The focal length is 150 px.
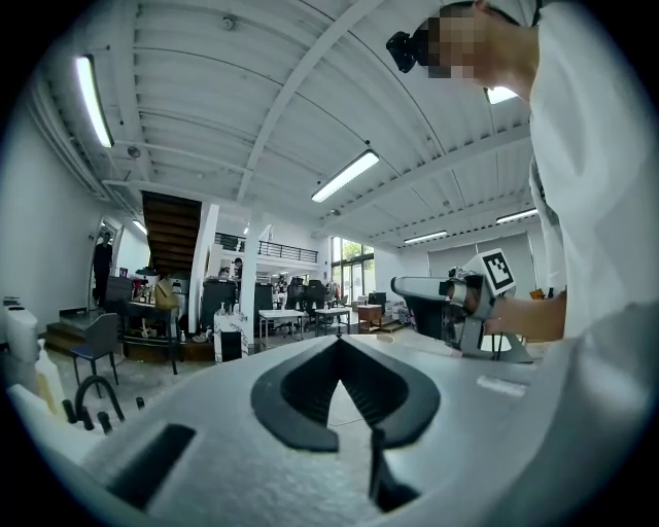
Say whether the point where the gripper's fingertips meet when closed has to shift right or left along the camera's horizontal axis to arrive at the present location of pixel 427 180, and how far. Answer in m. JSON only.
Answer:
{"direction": "right", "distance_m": 1.548}

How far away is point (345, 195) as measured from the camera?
2720 mm

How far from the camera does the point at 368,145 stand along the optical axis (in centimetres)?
161.7

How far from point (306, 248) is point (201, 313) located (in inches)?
162.19

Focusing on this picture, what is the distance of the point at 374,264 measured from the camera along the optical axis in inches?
216.49

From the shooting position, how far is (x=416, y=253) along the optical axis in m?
5.01

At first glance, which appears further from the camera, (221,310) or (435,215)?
(435,215)

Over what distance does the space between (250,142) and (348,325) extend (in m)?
3.69

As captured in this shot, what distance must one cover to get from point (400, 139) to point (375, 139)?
0.982 feet

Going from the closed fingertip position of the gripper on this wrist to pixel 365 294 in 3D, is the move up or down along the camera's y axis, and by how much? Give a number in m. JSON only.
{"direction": "down", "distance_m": 1.120}

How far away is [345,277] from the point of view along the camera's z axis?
5.46m

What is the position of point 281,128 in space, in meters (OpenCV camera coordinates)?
(-0.562, -1.500, 1.381)

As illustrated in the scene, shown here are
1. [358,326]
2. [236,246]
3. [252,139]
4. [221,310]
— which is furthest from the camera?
[236,246]

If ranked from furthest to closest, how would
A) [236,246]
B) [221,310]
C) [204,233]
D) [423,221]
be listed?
[236,246], [423,221], [204,233], [221,310]

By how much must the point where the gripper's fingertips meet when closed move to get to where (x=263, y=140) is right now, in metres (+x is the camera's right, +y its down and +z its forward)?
(-0.768, -1.398, 1.272)

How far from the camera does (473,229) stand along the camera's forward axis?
144.98 inches

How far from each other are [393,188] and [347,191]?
807 mm

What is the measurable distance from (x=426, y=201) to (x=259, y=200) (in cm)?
327.1

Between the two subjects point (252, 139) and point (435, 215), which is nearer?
point (252, 139)

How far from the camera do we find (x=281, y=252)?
19.011 ft

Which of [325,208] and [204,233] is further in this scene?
[325,208]

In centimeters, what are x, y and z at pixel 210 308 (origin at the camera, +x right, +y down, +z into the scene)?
(-203.1, 79.0, 216.0)

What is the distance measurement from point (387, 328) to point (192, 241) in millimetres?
5335

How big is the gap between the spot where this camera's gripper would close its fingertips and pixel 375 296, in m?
5.62

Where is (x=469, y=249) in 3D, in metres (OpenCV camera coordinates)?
(4.319, -0.371, 3.942)

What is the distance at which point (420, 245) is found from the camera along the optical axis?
4.96 meters

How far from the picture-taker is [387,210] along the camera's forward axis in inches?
123.84
